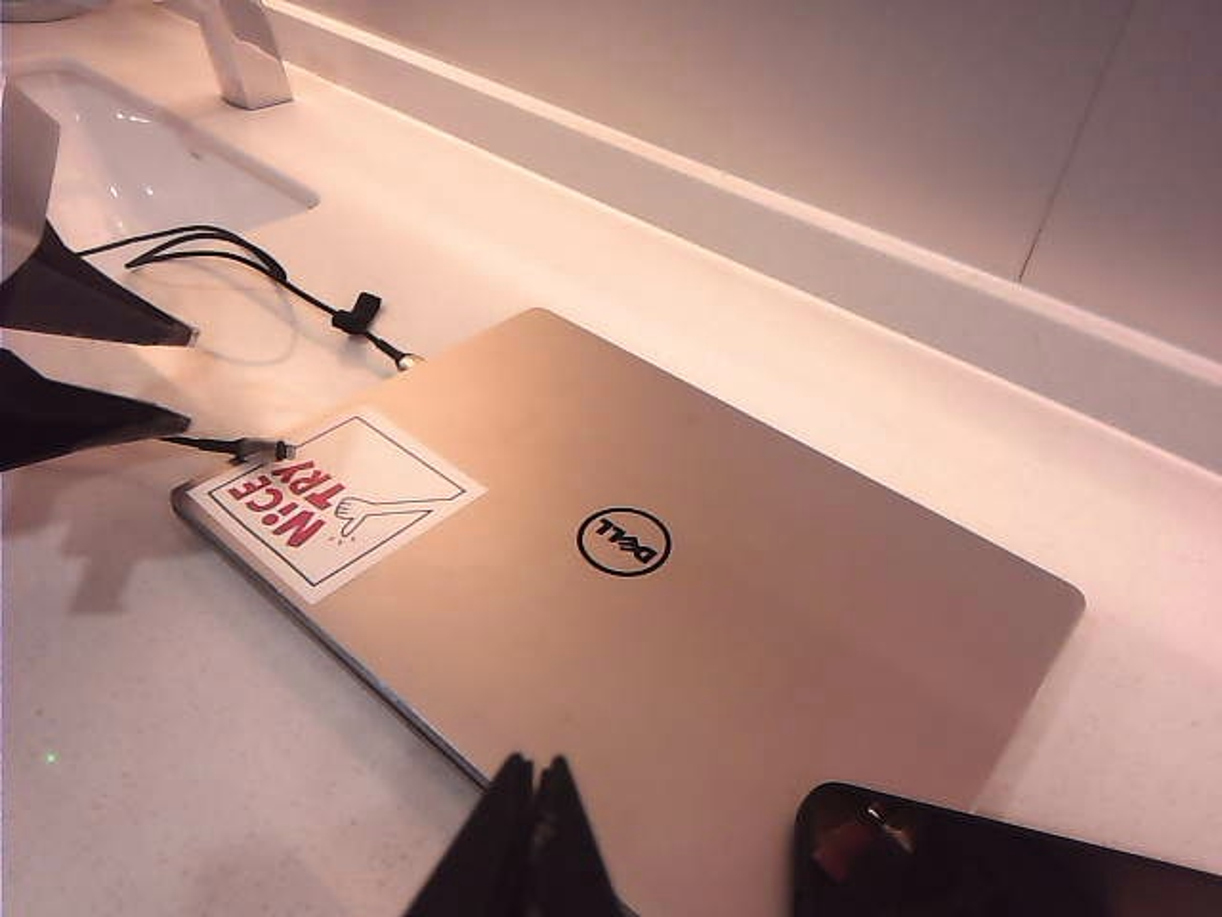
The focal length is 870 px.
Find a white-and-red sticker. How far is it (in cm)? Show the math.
Location: (319, 514)
Opposite edges: (249, 549), (417, 440)
Apparent size = sqrt((417 - 249)^2 + (549 - 440)^2) = 200 px
Actual size ≈ 8.9 cm
Distance = focal length * actual size / apparent size = 870 * 8.9 / 200 = 38.7 cm
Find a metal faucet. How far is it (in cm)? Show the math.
Location: (239, 39)
Opposite edges: (212, 59), (274, 40)
Apparent size = sqrt((274 - 212)^2 + (59 - 40)^2) = 65 px
Actual size ≈ 5.4 cm
Distance = focal length * actual size / apparent size = 870 * 5.4 / 65 = 72.3 cm
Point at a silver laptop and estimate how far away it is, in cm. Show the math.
Location: (566, 554)
Opposite edges: (299, 452), (961, 806)
Apparent size = sqrt((961 - 299)^2 + (806 - 452)^2) = 751 px
Actual size ≈ 30.4 cm
Distance = focal length * actual size / apparent size = 870 * 30.4 / 751 = 35.2 cm
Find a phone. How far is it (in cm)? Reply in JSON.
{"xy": [875, 854], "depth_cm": 27.0}
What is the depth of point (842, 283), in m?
0.563
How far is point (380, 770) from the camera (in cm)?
30.7
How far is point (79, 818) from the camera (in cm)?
28.6
